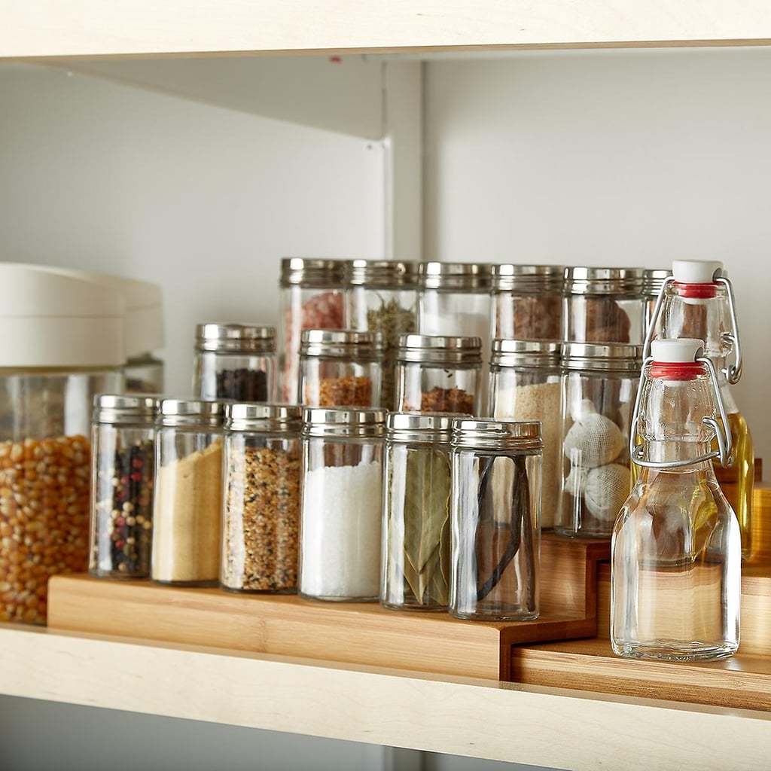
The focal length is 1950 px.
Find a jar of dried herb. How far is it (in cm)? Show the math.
Location: (495, 519)
Endpoints: (494, 620), (495, 421)
Apparent span = √((495 - 494)² + (620 - 421)²) = 199 px
Physical span ≈ 10.5 cm
Depth = focal length · physical span / apparent span = 1950 · 10.5 / 199 = 102.9 cm
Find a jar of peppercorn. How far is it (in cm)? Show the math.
Location: (123, 485)
Endpoints: (120, 577), (124, 395)
Apparent span = √((124 - 120)² + (577 - 395)²) = 182 px
Physical span ≈ 10.8 cm
Depth = focal length · physical span / apparent span = 1950 · 10.8 / 182 = 115.7 cm
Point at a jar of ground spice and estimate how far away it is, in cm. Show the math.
Location: (261, 497)
Endpoints: (258, 589), (264, 405)
Apparent span = √((264 - 258)² + (589 - 405)²) = 184 px
Physical span ≈ 10.5 cm
Depth = focal length · physical span / apparent span = 1950 · 10.5 / 184 = 111.3 cm
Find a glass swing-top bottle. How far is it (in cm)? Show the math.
Location: (675, 519)
Endpoints: (675, 660), (680, 341)
Apparent span = √((680 - 675)² + (660 - 341)²) = 319 px
Physical span ≈ 16.3 cm
Depth = focal length · physical span / apparent span = 1950 · 16.3 / 319 = 99.6 cm
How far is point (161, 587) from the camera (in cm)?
113.2
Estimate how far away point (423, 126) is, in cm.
145.7
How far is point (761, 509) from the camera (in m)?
1.097
